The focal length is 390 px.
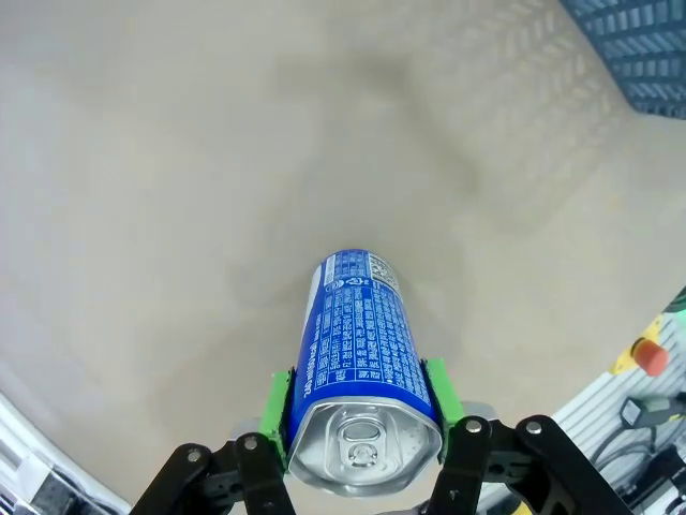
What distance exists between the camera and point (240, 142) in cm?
21.0

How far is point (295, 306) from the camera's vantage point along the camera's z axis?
0.806ft

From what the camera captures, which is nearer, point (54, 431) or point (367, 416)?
point (367, 416)

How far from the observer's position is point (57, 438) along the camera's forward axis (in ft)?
0.89

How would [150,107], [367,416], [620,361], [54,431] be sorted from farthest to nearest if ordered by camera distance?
[620,361], [54,431], [150,107], [367,416]

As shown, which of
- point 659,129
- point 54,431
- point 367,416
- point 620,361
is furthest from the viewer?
point 620,361

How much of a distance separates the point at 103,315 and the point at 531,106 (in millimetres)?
324

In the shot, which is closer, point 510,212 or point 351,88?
point 351,88

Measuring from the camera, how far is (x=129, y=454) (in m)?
0.28

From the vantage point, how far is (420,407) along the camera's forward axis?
0.11 metres

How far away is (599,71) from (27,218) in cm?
42.2

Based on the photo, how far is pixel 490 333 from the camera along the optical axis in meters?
0.26

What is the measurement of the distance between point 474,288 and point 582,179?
0.363 ft

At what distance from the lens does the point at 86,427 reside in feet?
0.88

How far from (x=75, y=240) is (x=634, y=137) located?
409mm

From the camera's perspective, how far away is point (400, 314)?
0.17 m

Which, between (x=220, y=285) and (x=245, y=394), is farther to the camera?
(x=245, y=394)

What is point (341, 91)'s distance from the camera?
205 mm

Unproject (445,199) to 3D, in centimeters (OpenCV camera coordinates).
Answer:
(5.8, -4.8, 23.0)

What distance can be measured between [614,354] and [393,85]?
28.6cm

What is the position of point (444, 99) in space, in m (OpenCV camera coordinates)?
(0.056, -0.106, 0.210)

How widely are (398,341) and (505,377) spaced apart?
17.9cm

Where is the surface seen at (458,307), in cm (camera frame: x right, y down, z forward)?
(7.3, 2.0, 25.5)
